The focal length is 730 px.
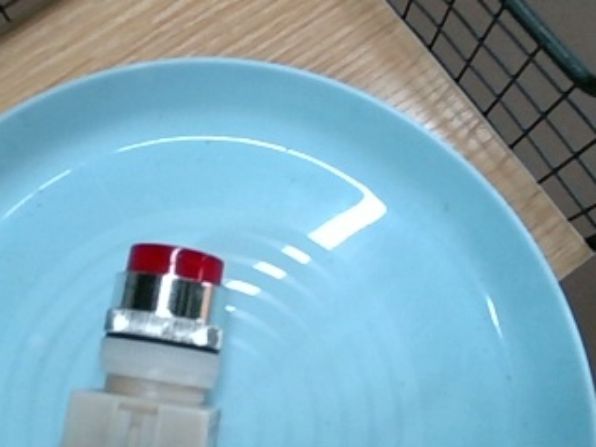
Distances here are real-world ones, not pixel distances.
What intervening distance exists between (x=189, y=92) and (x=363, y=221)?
0.06 m

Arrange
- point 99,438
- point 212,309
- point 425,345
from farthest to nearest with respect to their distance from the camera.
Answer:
point 425,345 → point 212,309 → point 99,438

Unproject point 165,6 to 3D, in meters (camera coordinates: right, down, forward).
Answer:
(-0.039, -0.064, 0.210)

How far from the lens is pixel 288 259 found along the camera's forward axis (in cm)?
19.3

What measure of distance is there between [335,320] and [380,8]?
3.69 inches

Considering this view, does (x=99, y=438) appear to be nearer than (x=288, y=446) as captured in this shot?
Yes

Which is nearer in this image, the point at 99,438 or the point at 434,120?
the point at 99,438

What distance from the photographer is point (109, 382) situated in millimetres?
161

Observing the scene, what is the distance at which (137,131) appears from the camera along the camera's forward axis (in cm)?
19.3

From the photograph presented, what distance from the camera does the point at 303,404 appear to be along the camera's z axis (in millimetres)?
187

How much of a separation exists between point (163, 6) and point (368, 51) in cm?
6.2

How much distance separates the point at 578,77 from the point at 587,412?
8.1 cm

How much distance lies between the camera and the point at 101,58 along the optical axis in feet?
0.67

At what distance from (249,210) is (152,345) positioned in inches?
1.89

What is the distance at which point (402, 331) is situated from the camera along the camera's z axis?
0.19 metres

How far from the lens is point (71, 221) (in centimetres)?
18.8

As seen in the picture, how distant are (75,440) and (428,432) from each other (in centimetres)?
8.9

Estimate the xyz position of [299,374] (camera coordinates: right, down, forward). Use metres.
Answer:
(0.000, 0.039, 0.188)

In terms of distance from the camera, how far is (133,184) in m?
0.19

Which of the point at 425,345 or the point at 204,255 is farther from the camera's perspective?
the point at 425,345

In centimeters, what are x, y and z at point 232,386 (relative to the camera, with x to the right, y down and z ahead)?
(-1.7, 4.1, 18.3)

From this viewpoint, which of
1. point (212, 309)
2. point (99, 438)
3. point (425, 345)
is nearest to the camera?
point (99, 438)

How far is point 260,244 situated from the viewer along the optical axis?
0.632ft
